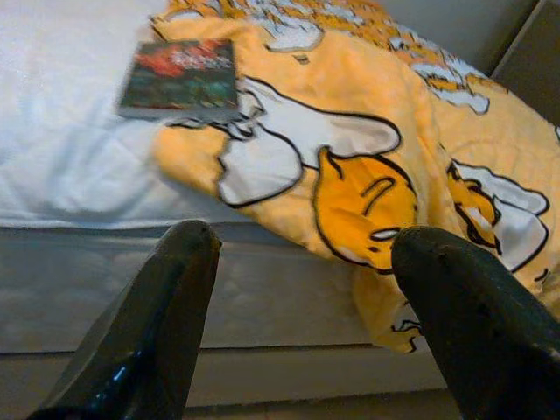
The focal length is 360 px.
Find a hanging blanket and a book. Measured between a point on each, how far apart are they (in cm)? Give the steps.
Hanging blanket: pixel (360, 174), depth ≈ 36.3 cm
Book: pixel (180, 76), depth ≈ 44.8 cm
Difference across the image ≈ 24.7 cm
Depth difference = 44.8 - 36.3 = 8.5 cm
Straight-line distance = √(difference across the image² + depth difference²) = √(24.7² + 8.5²) = 26.1 cm
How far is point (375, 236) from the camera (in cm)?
32.2
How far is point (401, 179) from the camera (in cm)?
34.9
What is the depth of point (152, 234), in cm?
36.6
